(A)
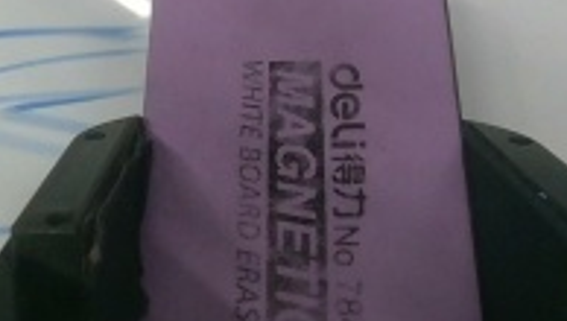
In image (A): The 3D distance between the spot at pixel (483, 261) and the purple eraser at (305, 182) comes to 2.5 cm.
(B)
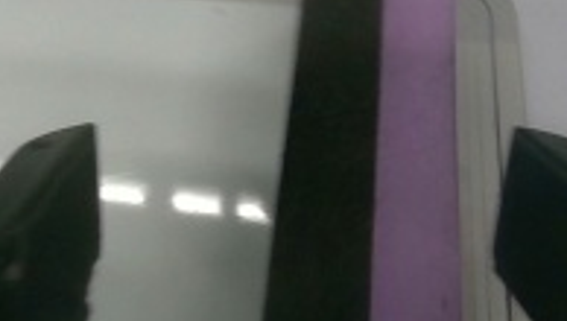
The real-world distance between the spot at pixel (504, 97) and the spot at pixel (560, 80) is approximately 2.7 cm.
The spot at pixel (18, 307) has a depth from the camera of 6.6 cm.
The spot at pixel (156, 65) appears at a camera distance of 16.9 cm.
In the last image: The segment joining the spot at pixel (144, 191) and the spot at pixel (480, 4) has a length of 10.4 cm.
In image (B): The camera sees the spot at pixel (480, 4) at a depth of 17.6 cm.
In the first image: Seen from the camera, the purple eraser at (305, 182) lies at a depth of 8.5 cm.
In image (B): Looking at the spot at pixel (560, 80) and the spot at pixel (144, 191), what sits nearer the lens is the spot at pixel (144, 191).
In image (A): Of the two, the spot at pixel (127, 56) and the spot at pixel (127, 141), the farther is the spot at pixel (127, 56).
